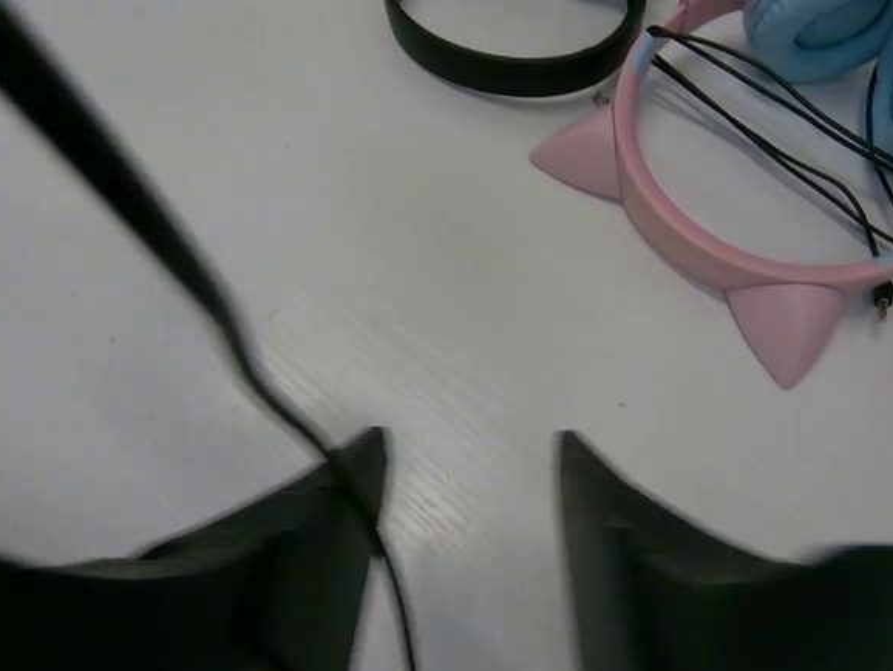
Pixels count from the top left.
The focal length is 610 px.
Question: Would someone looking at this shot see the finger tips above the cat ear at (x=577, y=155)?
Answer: no

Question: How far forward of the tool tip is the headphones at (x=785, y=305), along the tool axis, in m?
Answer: 0.110

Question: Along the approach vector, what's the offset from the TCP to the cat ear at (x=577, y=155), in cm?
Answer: 19.3

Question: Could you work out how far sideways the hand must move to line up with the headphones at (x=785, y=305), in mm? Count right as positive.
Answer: 133

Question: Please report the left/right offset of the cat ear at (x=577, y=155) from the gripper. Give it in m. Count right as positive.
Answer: 0.046

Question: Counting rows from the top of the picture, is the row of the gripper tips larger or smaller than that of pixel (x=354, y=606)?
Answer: smaller

